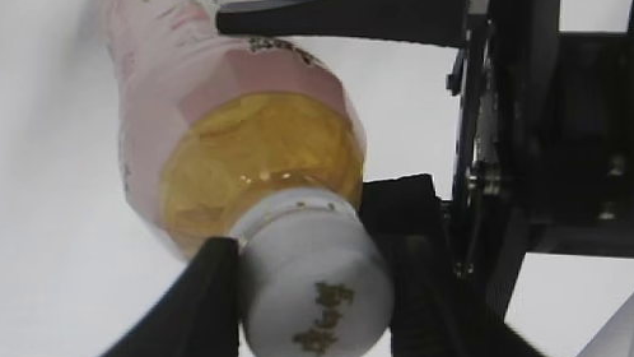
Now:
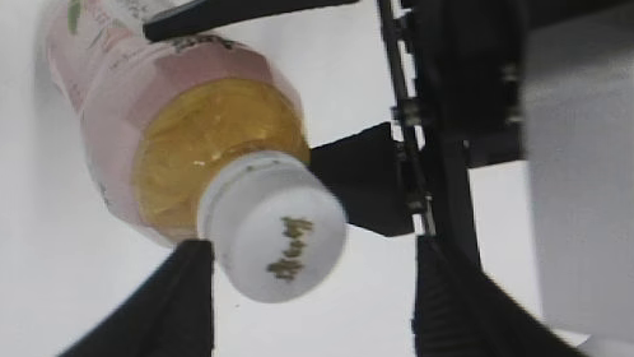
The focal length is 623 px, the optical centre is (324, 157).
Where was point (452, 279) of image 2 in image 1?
on the gripper
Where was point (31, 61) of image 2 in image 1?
[80, 15]
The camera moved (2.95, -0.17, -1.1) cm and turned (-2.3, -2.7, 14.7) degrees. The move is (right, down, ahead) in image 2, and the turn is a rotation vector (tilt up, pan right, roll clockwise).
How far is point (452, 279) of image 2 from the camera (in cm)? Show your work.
Match in image 1: it moves with the camera, so can't triangulate
Depth by eye ≈ 10.0 cm
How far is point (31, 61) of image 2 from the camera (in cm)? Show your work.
Match in image 1: (80, 15)
Lens distortion: small
Corrected for the turn = (80, 15) rotated by (2.3, 2.7, -14.7) degrees = (81, 54)
Disparity in x = 81 - 31 = 50 px
Pixels from centre = 81 - 324 = -243 px
Depth = (focal length · move right - pixels from centre · move ahead) / disparity = (623 · 2.95 - (-243) · (-1.1)) / 50 = (1837.85 - 267.3) / 50 = 1570.55 / 50 = 31.4 cm
